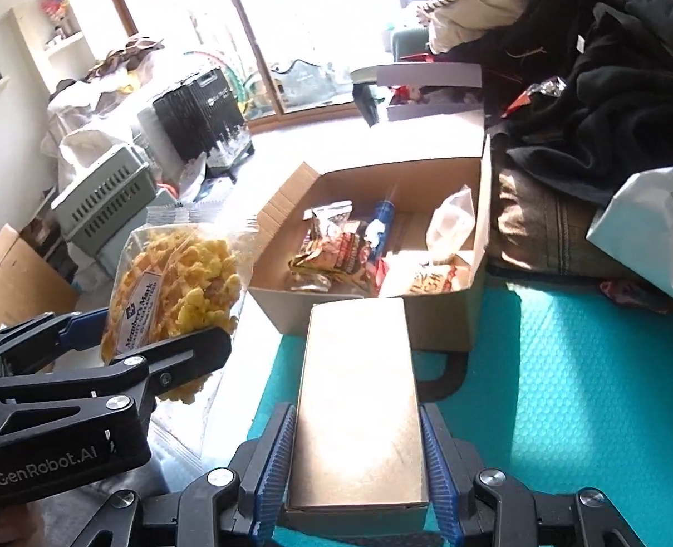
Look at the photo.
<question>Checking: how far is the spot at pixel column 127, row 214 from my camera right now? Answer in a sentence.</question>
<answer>The z-distance from the camera to the spot at pixel column 127, row 214 is 1229 millimetres.</answer>
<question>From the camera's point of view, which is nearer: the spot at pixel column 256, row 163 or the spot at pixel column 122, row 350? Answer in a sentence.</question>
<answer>The spot at pixel column 256, row 163 and the spot at pixel column 122, row 350 differ in depth, and the closer of them is the spot at pixel column 122, row 350.</answer>
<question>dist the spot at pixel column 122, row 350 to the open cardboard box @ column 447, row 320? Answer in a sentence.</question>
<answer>The Euclidean distance from the spot at pixel column 122, row 350 to the open cardboard box @ column 447, row 320 measures 243 millimetres.</answer>
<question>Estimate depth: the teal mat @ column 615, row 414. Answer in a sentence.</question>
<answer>The distance from the camera to the teal mat @ column 615, row 414 is 218 millimetres.</answer>
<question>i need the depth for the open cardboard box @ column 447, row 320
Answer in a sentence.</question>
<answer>The distance between the lens and the open cardboard box @ column 447, row 320 is 279 millimetres.</answer>
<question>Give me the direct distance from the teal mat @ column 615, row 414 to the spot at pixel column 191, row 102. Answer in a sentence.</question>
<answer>distance from the teal mat @ column 615, row 414 to the spot at pixel column 191, row 102 is roughly 1901 millimetres</answer>
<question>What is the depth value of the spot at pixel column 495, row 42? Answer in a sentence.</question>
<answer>From where the picture was taken, the spot at pixel column 495, row 42 is about 512 millimetres away.</answer>
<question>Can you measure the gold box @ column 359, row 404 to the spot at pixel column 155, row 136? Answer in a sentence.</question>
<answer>The Euclidean distance from the gold box @ column 359, row 404 to the spot at pixel column 155, row 136 measures 1899 millimetres.</answer>
